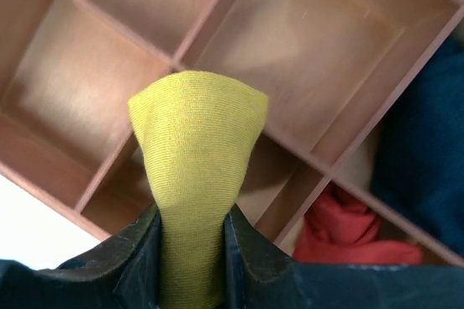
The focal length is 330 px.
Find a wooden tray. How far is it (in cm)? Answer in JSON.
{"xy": [44, 48], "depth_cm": 18.4}
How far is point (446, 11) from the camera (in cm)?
13.5
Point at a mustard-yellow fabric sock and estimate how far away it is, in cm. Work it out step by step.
Position in the image: (197, 121)
Opposite edges: (159, 304), (204, 72)
Size in the image = √((204 - 159)² + (304 - 72)²) = 236 px
Physical size ≈ 8.0 cm
Depth = focal length · physical size / size in the image = 330 · 8.0 / 236 = 11.2 cm
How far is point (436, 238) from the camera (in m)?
0.15
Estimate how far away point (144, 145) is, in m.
0.12
